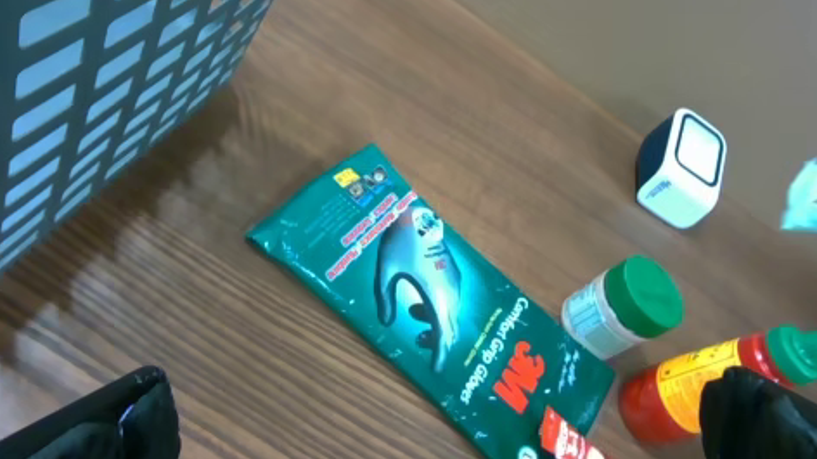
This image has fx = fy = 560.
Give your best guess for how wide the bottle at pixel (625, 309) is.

Maybe 6.1 cm.

